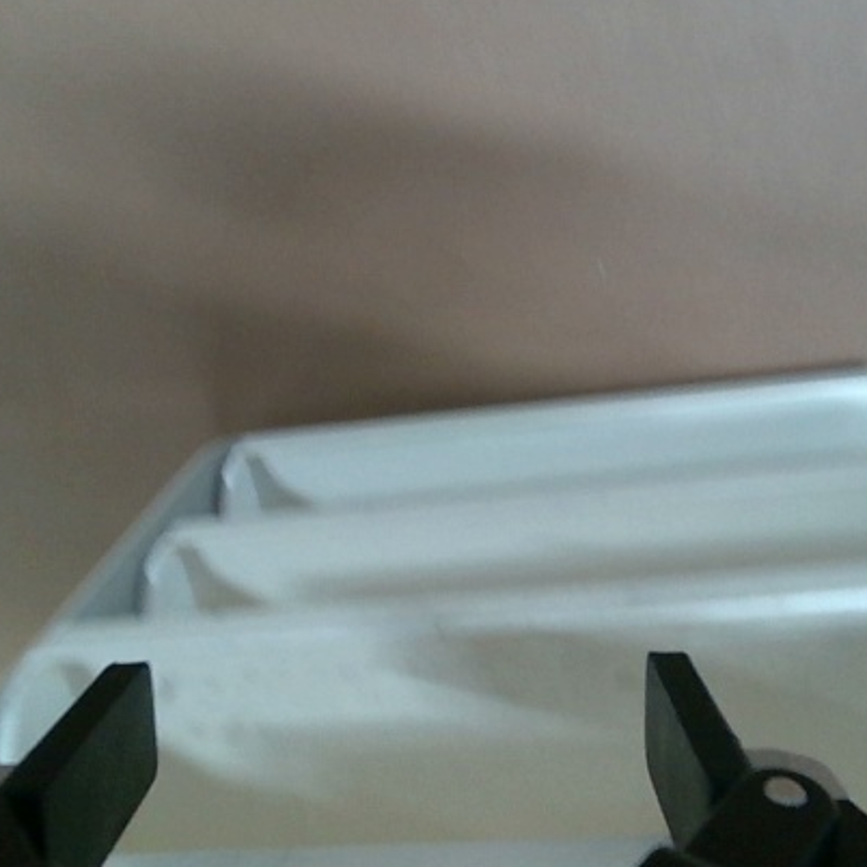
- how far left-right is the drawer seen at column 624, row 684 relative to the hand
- right by 4.8 centimeters
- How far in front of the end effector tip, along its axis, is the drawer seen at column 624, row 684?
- 2.1 centimeters
